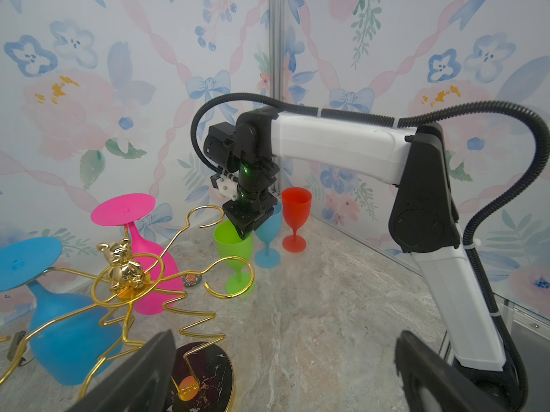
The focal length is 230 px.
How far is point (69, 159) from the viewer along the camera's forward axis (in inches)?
20.66

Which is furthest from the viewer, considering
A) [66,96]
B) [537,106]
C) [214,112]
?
[214,112]

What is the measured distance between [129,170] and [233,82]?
1.255ft

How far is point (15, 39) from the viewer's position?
0.422 m

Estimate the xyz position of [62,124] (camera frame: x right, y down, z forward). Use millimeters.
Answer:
(-435, -157, 497)

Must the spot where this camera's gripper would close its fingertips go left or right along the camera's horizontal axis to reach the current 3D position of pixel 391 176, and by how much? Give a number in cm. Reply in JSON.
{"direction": "right", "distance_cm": 12.3}

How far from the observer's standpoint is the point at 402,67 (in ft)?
1.746

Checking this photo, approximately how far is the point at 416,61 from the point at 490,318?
0.497 m

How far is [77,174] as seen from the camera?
54.3cm

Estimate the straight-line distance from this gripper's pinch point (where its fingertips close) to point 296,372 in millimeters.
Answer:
420

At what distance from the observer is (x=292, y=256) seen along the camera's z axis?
0.670 metres

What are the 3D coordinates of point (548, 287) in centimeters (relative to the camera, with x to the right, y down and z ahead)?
(60.8, 17.1, 48.3)

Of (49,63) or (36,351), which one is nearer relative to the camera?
(36,351)

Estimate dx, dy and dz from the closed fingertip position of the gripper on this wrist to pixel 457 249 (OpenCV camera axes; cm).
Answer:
(19.6, -0.7, 14.9)

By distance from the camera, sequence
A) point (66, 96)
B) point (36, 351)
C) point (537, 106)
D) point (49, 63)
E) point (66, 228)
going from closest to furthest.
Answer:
point (36, 351) → point (537, 106) → point (49, 63) → point (66, 96) → point (66, 228)

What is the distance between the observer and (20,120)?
45.7cm

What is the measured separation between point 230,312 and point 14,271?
371mm

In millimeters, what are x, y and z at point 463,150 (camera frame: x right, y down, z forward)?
(423, -116, 500)

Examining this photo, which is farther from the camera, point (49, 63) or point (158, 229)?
point (158, 229)

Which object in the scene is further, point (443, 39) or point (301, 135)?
point (443, 39)

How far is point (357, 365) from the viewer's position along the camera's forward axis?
1.445 feet

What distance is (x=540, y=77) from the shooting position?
385mm

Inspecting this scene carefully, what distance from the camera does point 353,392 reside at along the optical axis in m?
0.407

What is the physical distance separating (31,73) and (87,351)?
0.475 m

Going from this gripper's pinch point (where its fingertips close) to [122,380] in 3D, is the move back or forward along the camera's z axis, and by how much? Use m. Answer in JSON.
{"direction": "back", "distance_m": 0.026}

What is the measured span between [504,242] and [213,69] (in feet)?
2.773

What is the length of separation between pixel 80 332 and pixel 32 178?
15.17 inches
